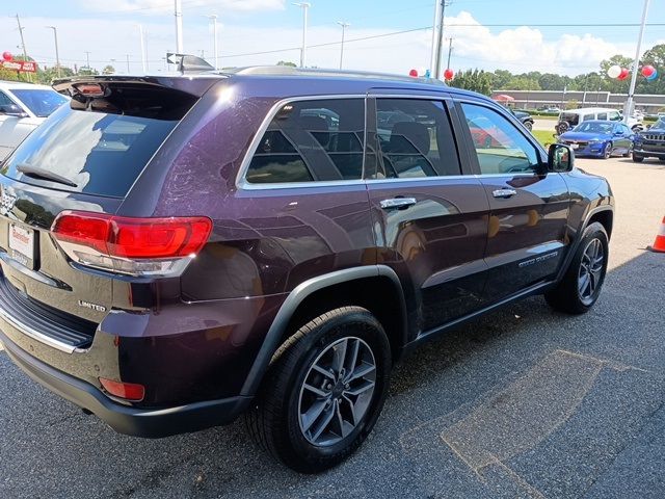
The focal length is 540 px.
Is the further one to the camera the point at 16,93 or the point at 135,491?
the point at 16,93

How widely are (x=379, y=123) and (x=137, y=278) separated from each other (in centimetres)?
147

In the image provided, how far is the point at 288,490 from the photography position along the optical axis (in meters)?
2.47

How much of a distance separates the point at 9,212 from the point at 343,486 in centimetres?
197

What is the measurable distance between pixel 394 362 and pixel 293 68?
168 cm

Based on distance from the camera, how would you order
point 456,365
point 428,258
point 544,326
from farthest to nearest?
point 544,326 → point 456,365 → point 428,258

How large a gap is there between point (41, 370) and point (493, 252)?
2.59 metres

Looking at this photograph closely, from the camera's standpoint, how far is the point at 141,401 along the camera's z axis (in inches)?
80.1

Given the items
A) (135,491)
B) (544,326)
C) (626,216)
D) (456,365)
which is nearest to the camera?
(135,491)

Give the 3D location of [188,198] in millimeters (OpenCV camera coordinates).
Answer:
(-536, -192, 2004)

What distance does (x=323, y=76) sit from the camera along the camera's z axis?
2656 mm

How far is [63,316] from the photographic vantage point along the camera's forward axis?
7.30 feet

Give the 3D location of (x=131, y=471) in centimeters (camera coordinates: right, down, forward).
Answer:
(-96, 106, 257)

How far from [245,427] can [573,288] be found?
3.09 meters

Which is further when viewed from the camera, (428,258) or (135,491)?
(428,258)

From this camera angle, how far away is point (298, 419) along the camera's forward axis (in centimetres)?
244

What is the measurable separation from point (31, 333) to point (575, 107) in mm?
84407

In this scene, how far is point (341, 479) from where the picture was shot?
2.57 meters

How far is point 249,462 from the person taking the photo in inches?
104

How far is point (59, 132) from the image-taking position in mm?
2570

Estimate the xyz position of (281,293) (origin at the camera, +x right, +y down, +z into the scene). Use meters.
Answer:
(-0.21, 0.18, 2.21)

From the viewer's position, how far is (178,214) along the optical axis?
1.97m
